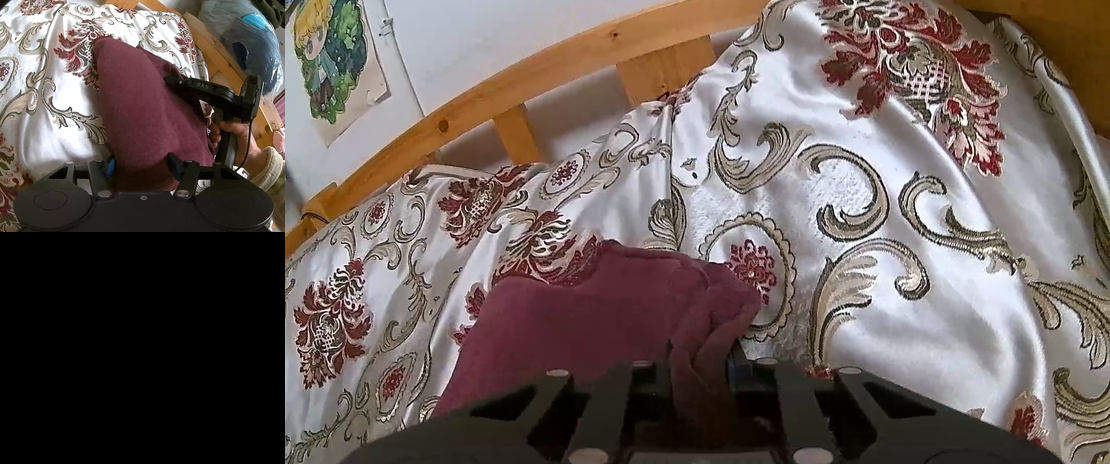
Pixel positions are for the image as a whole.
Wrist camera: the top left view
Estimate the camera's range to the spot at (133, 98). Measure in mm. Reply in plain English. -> The camera sees the spot at (133, 98) at a depth of 158 mm.
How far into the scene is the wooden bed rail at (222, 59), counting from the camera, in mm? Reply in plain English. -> Relative to the camera, the wooden bed rail at (222, 59) sits at a depth of 433 mm.
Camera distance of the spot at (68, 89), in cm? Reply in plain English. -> Seen from the camera, the spot at (68, 89) lies at a depth of 17.0 cm.
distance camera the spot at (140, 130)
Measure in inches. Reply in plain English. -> The spot at (140, 130) has a depth from the camera of 5.7 in.
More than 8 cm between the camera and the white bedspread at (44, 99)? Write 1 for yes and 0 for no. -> 1
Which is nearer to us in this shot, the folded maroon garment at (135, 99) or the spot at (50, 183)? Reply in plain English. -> Measured from the camera, the closer of the folded maroon garment at (135, 99) and the spot at (50, 183) is the spot at (50, 183).
